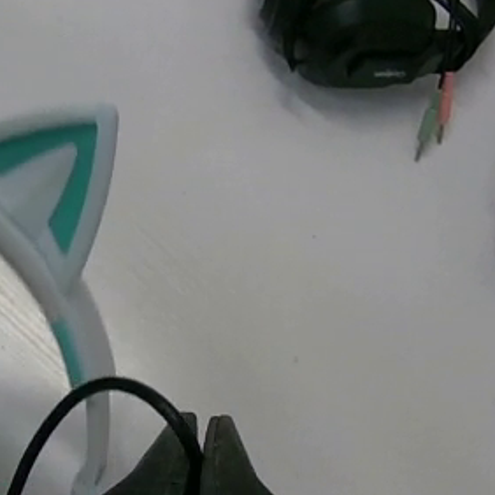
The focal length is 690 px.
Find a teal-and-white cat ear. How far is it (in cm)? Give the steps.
Pixel: (41, 165)
Edges: (7, 217), (116, 117)
Size in pixels = √((116 − 7)² + (217 − 117)²) = 148 px
True size ≈ 4.1 cm
Depth = focal length × true size / size in pixels = 690 × 4.1 / 148 = 19.1 cm
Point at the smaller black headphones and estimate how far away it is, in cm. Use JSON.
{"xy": [357, 34], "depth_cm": 40.6}
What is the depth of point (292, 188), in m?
0.443
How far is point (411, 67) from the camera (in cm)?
43.2
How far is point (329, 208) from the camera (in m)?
0.443
